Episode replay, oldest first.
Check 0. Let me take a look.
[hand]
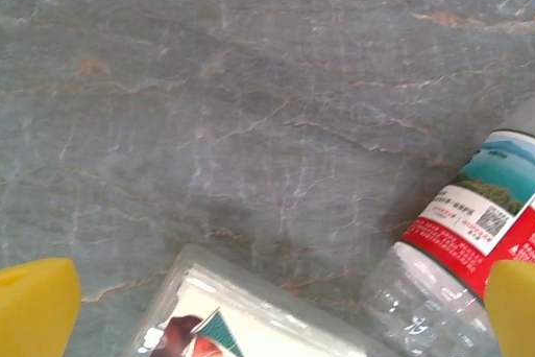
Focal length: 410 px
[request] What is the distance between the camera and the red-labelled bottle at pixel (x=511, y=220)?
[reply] 20 centimetres
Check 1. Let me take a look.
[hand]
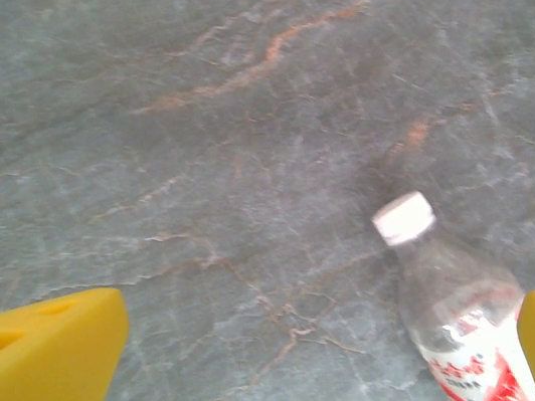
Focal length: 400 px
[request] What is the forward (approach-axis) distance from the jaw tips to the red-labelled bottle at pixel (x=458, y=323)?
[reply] 7 centimetres
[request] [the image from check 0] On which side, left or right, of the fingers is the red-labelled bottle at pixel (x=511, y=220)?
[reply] right
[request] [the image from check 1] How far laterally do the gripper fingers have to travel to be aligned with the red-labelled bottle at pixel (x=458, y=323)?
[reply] right 7 centimetres
